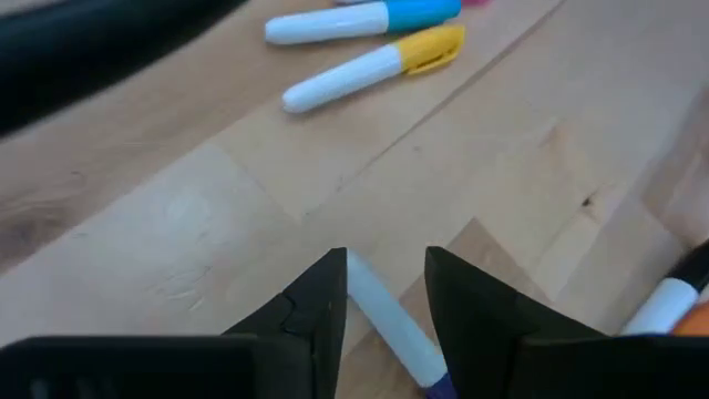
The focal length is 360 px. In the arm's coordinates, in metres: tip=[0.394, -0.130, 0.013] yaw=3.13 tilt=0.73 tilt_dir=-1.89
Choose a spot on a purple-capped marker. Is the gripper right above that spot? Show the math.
Purple-capped marker: pixel (390, 331)
Going straight down, the gripper lands at: (375, 272)
Offset right in the image ≈ 0.003 m
Offset up in the image ≈ -0.019 m
Image right, in the arm's axes = (cos(yaw), sin(yaw)) = (cos(3.13), sin(3.13)) = (-1.000, 0.012)
Image up, in the arm's axes = (-sin(yaw), cos(yaw)) = (-0.012, -1.000)
Move = offset right × image right + offset up × image up = 0.003 × (-1.000, 0.012) + (-0.019) × (-0.012, -1.000) = (-0.003, 0.019) m
Target = tip + move = (0.394, -0.130) + (-0.003, 0.019) = (0.391, -0.111) m
Length of the move = √((-0.003)² + 0.019²) = 0.019 m
Lined up (within 0.02 m)? 0.019 < 0.02, so yes
